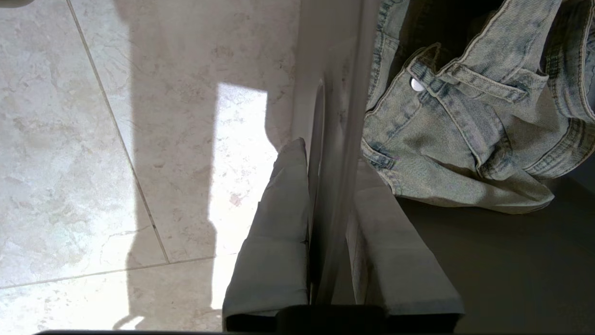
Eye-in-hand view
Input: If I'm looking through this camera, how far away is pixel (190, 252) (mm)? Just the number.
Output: 440
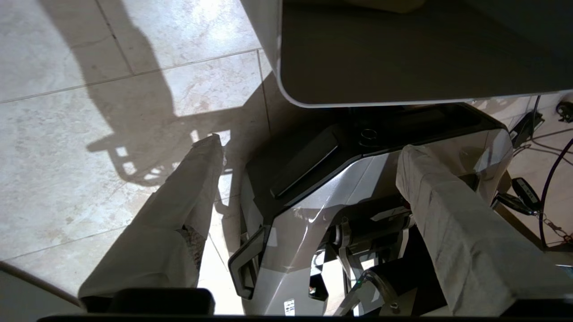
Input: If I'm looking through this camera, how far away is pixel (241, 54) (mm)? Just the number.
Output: 505
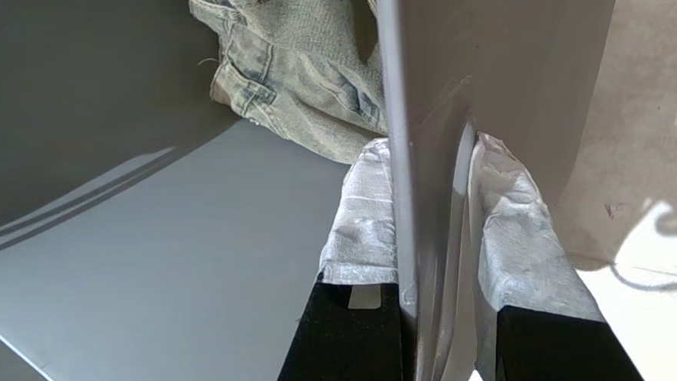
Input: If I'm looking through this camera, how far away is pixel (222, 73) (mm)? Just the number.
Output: 417
